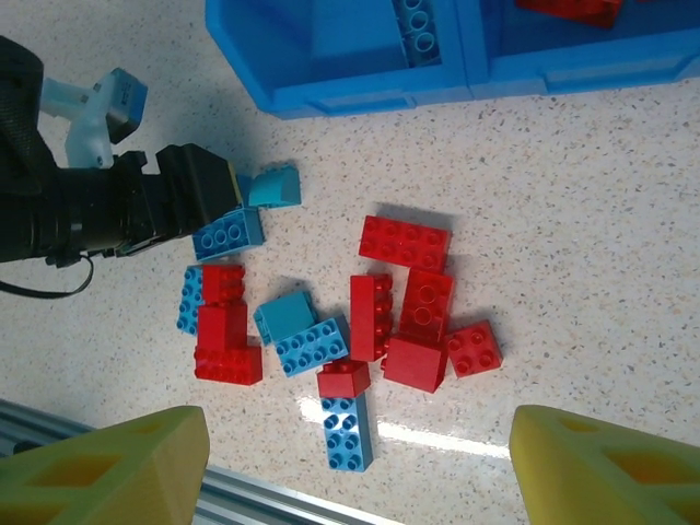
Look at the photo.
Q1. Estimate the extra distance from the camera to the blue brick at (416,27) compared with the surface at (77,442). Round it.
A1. 0.23 m

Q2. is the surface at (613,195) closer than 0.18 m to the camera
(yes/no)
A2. no

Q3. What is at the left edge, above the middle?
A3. It is a black robotic arm with a gripper.

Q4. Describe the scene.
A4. Red and blue toy bricks are scattered on a pale speckled surface, with blue bins along the top. A black robotic gripper reaches in from the left. Two yellow-green fingertips show at the bottom corners, near a metal rail.

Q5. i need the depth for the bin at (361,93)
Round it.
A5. 0.29 m

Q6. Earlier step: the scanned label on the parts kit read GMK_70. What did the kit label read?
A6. The kit label read GMK_70.

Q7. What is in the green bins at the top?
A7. The bins at the top are blue, not green, and the visible parts hold a blue brick and some red ones.

